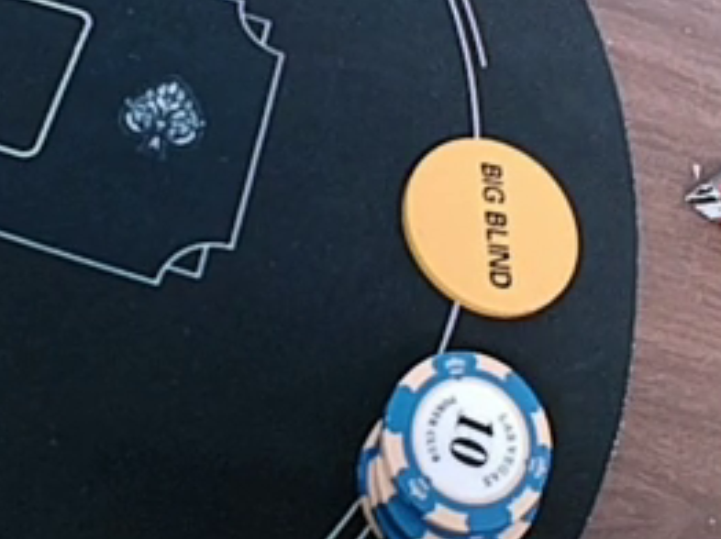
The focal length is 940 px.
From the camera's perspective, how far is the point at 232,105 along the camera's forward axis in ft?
0.74

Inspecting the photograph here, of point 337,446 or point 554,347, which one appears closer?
point 337,446

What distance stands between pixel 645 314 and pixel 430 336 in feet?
0.22

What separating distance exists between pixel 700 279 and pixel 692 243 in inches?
0.44

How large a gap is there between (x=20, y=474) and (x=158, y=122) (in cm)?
9.0

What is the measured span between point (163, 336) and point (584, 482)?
4.14 inches

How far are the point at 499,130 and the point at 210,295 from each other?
0.314 ft

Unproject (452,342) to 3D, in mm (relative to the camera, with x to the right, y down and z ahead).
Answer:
(22, 17, 221)

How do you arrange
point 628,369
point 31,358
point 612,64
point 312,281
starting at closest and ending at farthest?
point 31,358, point 312,281, point 628,369, point 612,64

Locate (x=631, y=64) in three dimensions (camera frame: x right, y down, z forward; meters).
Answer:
(0.088, -0.063, 0.286)

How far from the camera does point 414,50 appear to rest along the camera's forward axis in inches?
9.99

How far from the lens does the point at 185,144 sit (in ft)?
0.72

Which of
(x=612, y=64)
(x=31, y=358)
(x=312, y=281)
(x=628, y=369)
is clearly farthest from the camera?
(x=612, y=64)

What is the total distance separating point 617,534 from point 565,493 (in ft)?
0.06

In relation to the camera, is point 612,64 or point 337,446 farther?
point 612,64

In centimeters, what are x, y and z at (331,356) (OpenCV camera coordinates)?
(-0.6, 1.9, 20.9)

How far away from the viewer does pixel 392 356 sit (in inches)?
8.45

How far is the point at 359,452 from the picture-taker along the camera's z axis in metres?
0.20

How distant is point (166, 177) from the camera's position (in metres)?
0.21

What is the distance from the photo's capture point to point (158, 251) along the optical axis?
0.674ft

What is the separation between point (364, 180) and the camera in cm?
23.1

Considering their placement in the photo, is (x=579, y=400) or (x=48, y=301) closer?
(x=48, y=301)

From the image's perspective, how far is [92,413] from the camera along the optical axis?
186 mm
